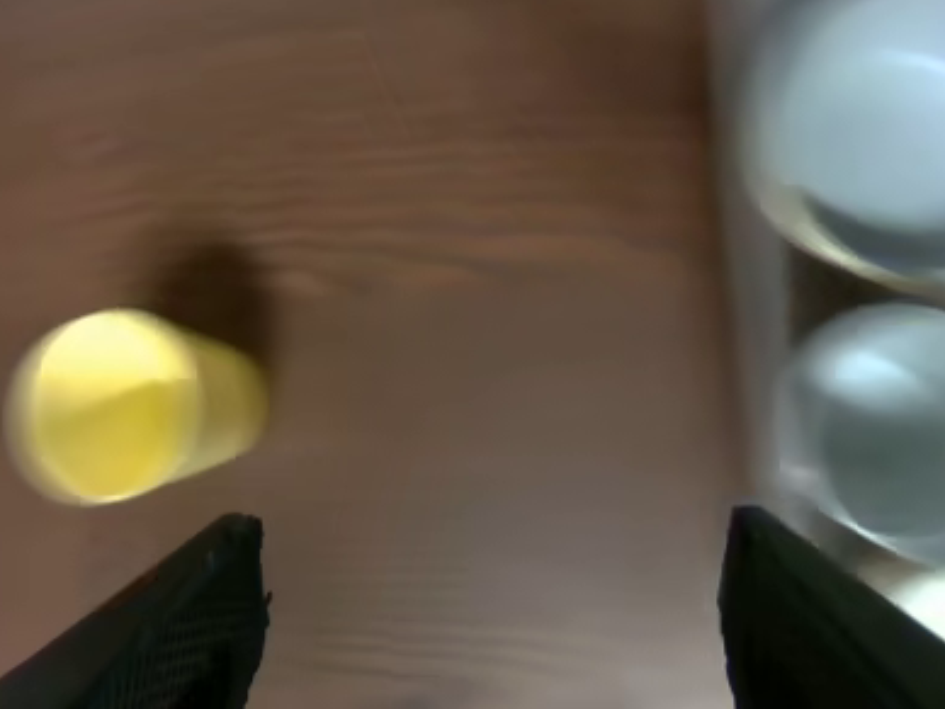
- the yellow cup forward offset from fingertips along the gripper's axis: 0.226 m
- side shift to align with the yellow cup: 0.158 m left
